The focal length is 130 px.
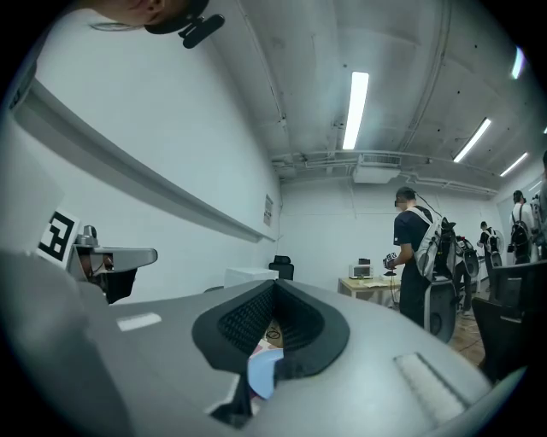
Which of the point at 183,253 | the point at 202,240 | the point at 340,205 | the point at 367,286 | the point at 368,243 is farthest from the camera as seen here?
the point at 340,205

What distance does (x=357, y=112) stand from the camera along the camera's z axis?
3.832ft

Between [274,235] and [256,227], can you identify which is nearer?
[256,227]

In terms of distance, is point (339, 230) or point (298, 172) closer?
point (339, 230)

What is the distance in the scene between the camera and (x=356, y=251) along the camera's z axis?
2.320 meters

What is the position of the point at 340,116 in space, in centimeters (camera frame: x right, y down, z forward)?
(109.1, -170.1, 173.6)

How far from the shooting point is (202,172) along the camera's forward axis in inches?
35.59

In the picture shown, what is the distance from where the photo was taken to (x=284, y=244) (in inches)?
109.31

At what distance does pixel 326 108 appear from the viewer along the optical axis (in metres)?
1.590

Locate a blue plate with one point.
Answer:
[264,373]

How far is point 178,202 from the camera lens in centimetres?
84.4

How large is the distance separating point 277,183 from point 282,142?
963 mm

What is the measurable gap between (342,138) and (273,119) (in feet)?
4.475

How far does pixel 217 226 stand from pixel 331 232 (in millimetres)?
2230

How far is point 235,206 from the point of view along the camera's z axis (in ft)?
4.440

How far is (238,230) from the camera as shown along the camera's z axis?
168.2cm

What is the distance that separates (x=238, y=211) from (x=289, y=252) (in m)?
1.679

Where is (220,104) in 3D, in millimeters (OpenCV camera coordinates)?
(-582, -1141, 1004)
